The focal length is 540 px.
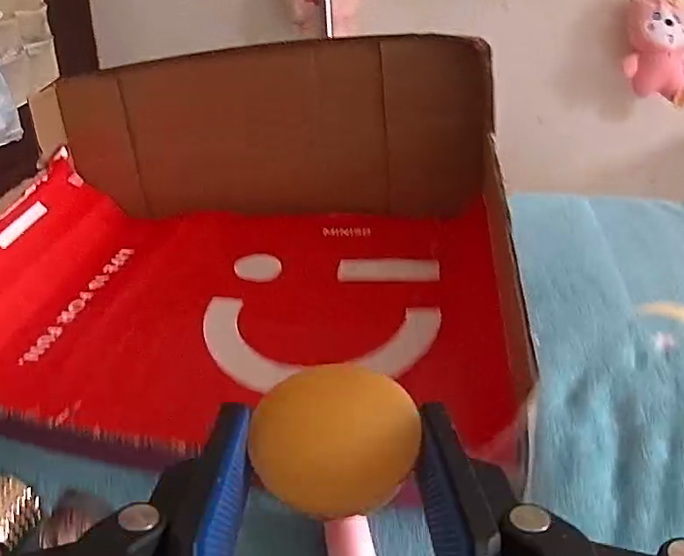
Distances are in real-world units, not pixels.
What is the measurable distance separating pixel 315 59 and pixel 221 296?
177 mm

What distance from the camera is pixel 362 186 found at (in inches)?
15.85

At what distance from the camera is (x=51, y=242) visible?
14.92 inches

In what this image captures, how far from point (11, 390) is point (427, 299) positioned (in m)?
0.253

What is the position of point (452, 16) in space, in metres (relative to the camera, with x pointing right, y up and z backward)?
(0.246, 0.579, -1.078)

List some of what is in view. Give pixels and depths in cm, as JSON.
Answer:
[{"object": "yellow-orange egg", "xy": [334, 438], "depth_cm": 10.5}]

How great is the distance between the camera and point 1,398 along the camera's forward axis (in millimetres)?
259

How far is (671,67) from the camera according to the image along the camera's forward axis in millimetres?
926

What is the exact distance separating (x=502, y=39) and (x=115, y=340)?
1082 millimetres

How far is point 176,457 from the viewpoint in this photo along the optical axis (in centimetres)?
18.8

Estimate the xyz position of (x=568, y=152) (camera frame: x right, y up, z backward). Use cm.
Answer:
(53.6, 29.6, -117.4)

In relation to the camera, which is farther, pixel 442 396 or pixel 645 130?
pixel 645 130

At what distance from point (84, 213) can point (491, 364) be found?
34.6 centimetres

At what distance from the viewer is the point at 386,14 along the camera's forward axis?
1111 mm

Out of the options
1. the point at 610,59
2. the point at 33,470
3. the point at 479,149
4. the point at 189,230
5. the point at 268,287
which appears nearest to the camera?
the point at 33,470

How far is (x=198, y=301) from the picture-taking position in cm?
32.8

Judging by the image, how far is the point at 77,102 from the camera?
40.3 centimetres

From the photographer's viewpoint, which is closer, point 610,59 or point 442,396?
point 442,396
